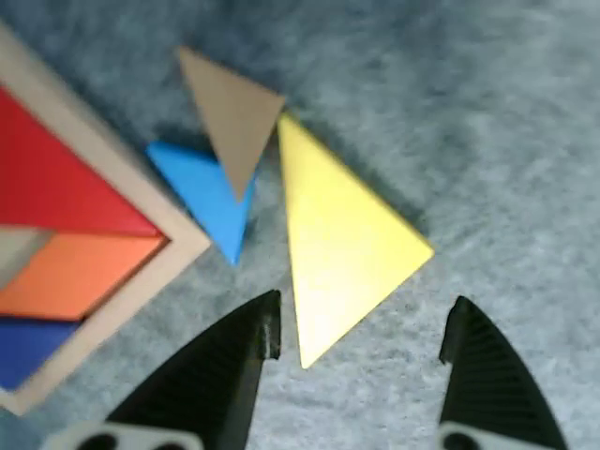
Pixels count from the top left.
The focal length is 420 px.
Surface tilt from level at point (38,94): 2°
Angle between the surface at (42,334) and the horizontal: 2°
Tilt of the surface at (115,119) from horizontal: 0°
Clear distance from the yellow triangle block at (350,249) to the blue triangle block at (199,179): 1.0cm
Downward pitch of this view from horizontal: 66°
